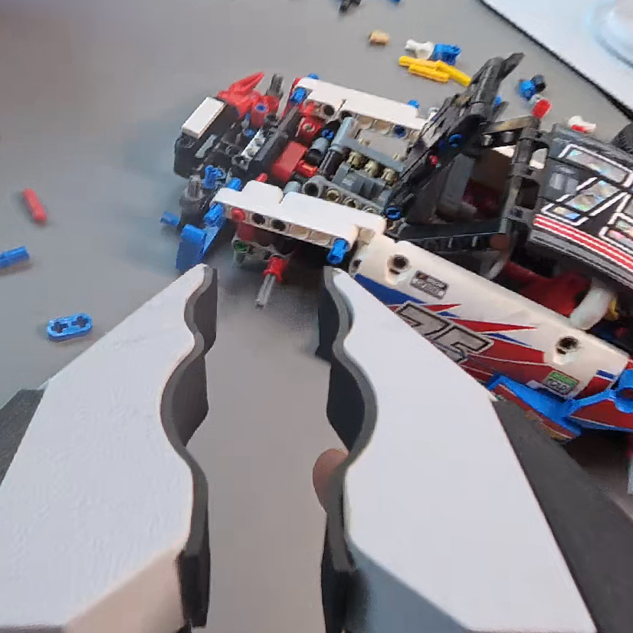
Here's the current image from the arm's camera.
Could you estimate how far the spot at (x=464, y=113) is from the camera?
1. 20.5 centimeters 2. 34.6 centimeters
1
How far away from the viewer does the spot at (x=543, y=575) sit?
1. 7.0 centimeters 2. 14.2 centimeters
1
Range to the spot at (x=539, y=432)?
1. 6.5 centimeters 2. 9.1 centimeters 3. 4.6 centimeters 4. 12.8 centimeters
2
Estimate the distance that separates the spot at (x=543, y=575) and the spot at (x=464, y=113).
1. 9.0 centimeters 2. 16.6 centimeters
2
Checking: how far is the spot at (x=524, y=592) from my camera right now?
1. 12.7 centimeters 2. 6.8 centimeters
2
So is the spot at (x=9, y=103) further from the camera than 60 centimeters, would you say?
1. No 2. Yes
1
